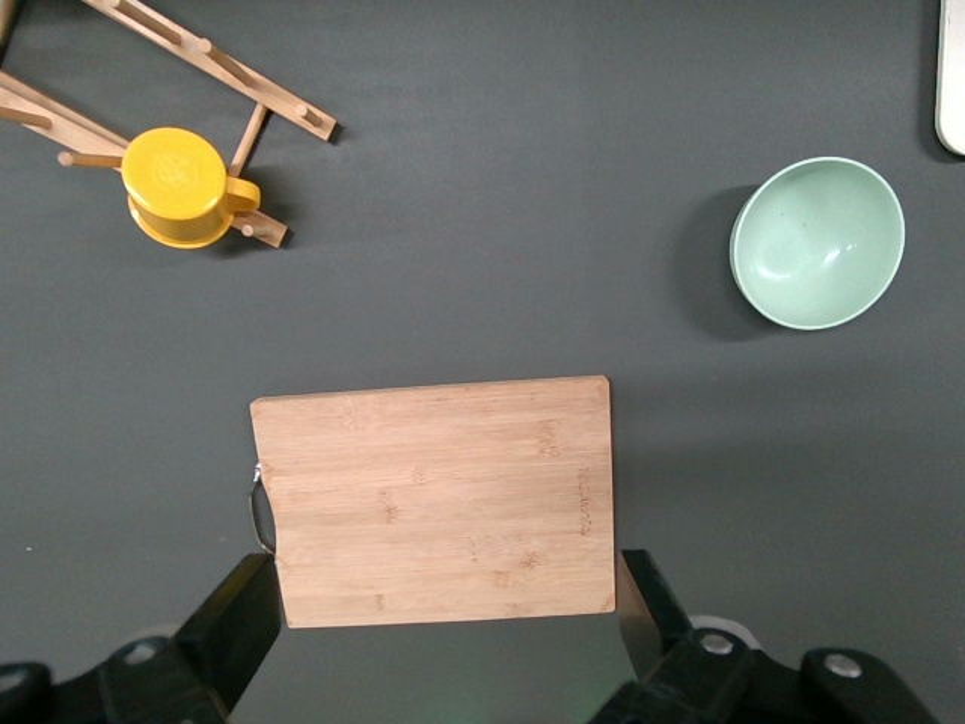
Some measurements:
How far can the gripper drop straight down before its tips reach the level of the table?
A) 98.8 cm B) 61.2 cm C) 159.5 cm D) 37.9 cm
D)
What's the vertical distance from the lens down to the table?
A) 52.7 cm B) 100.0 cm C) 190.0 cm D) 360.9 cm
A)
